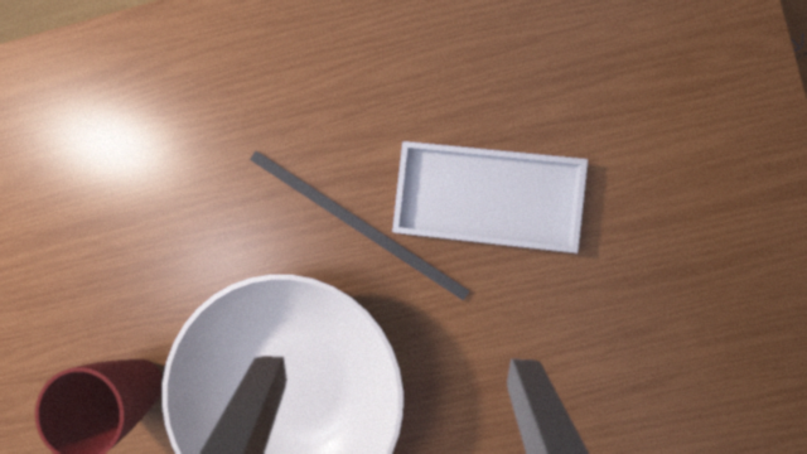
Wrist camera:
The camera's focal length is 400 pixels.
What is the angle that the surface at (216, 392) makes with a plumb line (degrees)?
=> around 51 deg
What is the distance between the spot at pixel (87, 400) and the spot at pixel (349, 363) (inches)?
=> around 7.4 inches
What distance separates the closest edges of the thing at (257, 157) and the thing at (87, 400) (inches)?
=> around 6.5 inches
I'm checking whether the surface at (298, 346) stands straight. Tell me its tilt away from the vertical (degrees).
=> around 90 deg
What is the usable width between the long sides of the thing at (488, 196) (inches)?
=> around 2.3 inches
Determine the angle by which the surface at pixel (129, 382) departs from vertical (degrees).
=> around 9 deg
